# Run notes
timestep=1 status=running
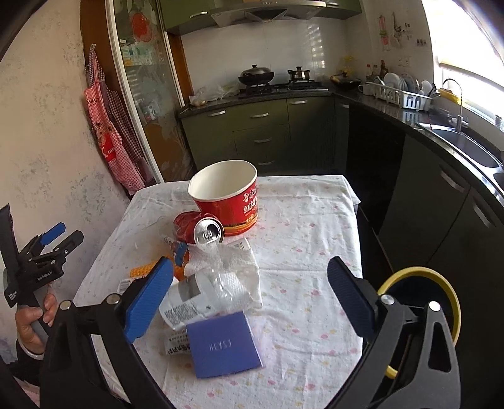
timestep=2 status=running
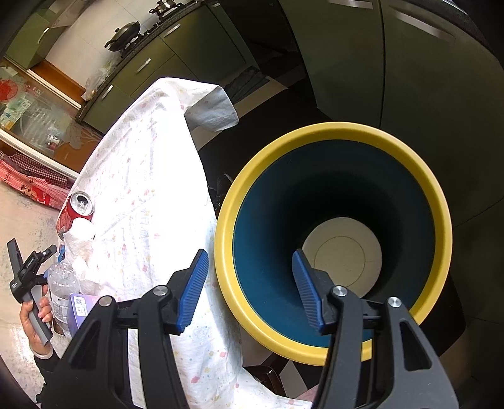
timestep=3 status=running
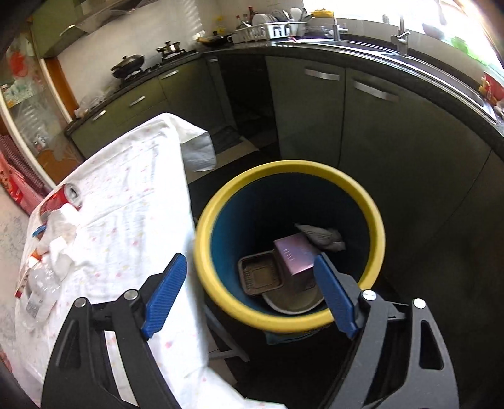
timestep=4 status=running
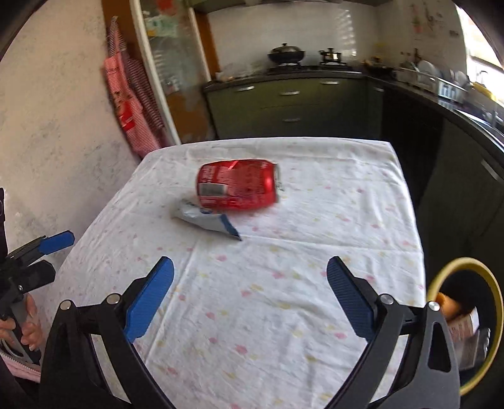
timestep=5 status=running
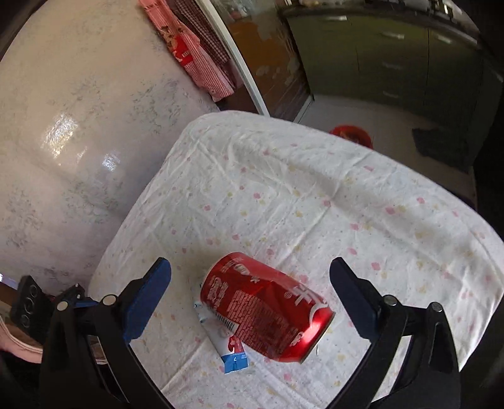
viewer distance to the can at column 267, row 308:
13 centimetres.
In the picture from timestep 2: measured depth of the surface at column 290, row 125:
99 centimetres.
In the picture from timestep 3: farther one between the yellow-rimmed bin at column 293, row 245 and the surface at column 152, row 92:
The surface at column 152, row 92.
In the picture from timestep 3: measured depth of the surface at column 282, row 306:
29 centimetres.
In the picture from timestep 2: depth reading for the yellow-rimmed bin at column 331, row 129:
18 centimetres.
